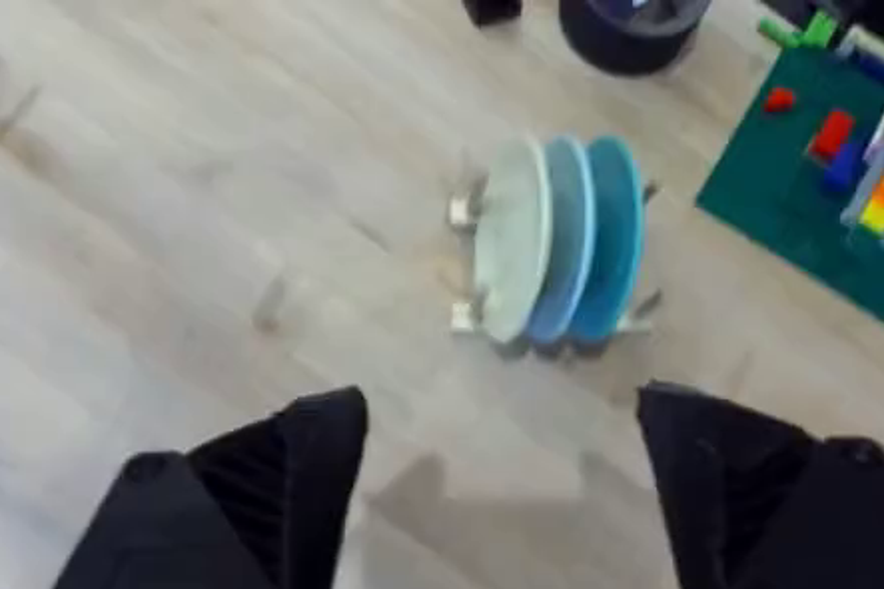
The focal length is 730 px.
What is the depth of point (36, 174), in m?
0.435
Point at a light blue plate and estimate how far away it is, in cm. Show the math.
Pixel: (565, 156)
Edge pixels: (555, 340), (575, 141)
Apparent size = sqrt((575 - 555)^2 + (340 - 141)^2) = 200 px
Actual size: about 10.2 cm
Depth = focal length * actual size / apparent size = 730 * 10.2 / 200 = 37.2 cm
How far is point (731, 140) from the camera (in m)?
0.504
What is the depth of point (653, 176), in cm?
49.2
